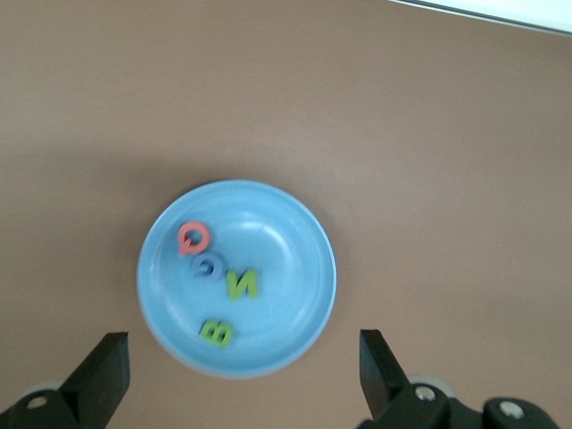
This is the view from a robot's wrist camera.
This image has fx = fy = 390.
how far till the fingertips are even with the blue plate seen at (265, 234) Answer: approx. 24.3cm
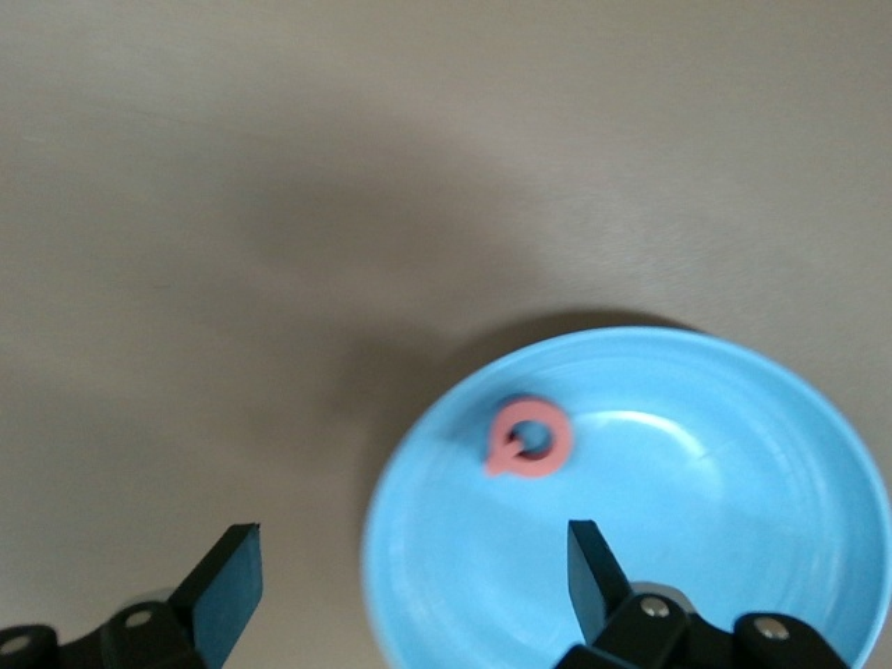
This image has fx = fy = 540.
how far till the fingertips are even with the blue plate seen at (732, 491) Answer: approx. 4.9cm
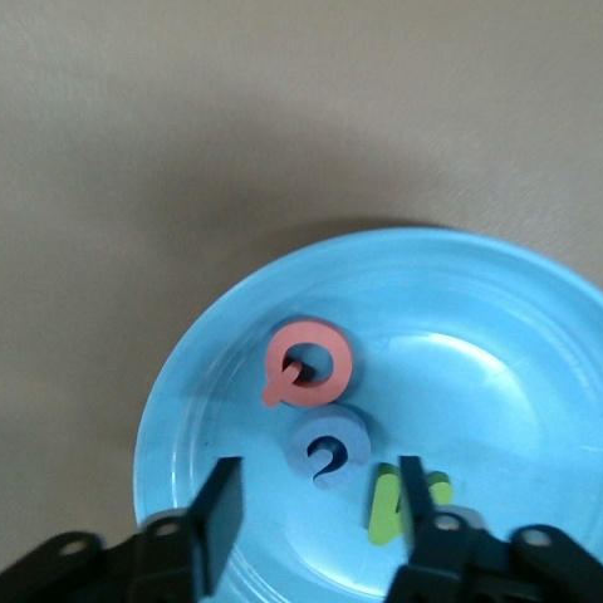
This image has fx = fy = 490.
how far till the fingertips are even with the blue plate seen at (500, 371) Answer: approx. 2.0cm
